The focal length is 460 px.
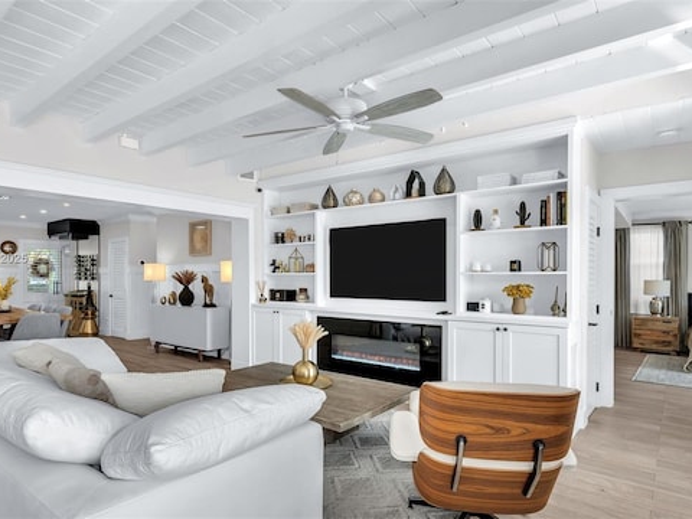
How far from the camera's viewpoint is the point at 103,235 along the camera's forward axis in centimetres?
950

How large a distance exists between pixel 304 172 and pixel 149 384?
13.3 feet

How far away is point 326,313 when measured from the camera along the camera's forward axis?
5.32 m

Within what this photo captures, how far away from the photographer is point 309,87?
9.95ft

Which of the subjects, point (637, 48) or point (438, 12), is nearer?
point (438, 12)

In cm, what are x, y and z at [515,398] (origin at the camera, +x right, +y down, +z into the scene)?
(65, 54, 185)

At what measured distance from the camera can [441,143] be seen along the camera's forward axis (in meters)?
4.50

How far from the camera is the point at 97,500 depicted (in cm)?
118

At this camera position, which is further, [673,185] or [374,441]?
[673,185]

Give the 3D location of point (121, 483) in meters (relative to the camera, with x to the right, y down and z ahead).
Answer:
(-0.66, 0.66, 1.29)

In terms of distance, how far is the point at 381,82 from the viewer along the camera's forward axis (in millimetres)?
3378

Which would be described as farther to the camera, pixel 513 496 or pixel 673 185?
pixel 673 185

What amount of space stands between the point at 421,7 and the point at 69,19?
73.5 inches

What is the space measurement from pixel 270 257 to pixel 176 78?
328 cm

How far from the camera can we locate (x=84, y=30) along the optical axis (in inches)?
96.3

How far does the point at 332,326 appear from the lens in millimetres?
5370

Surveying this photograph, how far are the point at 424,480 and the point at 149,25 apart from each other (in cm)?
246

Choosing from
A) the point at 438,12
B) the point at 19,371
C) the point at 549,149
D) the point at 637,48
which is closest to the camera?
the point at 19,371

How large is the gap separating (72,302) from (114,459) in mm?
9768

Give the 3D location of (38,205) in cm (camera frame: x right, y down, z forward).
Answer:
(-520, -91, 730)

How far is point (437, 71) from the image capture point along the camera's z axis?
10.4ft

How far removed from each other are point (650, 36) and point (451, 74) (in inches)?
41.3

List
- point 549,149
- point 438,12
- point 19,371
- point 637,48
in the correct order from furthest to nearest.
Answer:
point 549,149
point 637,48
point 438,12
point 19,371
